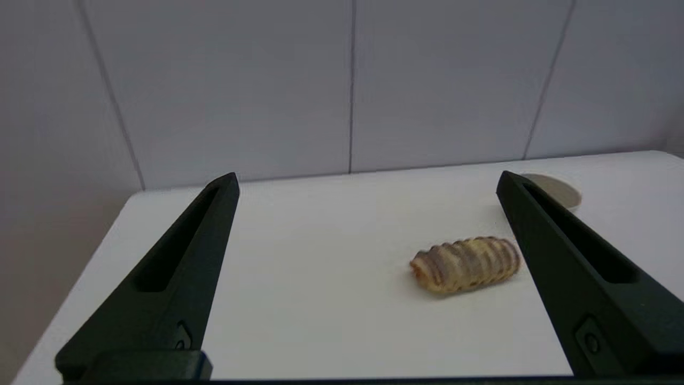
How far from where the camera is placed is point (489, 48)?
25.29 inches

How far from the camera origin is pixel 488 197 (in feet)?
2.145

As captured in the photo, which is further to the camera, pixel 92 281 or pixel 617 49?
pixel 617 49

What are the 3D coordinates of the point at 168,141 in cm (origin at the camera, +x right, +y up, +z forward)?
(-32.6, 10.2, 62.4)

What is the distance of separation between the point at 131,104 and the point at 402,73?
478 mm

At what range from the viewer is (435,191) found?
0.669m

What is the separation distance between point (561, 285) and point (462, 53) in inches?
25.24

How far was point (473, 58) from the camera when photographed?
2.122 ft

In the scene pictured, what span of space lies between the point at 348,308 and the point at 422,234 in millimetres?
191

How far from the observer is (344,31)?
579 millimetres

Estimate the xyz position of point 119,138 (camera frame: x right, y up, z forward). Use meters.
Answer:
(-0.402, 0.103, 0.605)

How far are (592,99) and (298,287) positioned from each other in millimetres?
742

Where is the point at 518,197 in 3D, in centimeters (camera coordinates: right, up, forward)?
(5.6, 0.0, 11.2)

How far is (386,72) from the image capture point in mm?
630

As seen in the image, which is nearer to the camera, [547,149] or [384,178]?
[384,178]

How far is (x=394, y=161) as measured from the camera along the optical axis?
73.4 cm

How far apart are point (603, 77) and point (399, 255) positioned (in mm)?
607

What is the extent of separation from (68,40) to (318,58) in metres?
0.379

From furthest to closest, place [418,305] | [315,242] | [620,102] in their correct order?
[620,102] → [315,242] → [418,305]

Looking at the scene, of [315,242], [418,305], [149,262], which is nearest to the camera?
[149,262]

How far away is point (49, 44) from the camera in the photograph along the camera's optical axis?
0.513 metres

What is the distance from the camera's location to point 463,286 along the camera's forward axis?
447 mm

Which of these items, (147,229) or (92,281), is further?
(147,229)
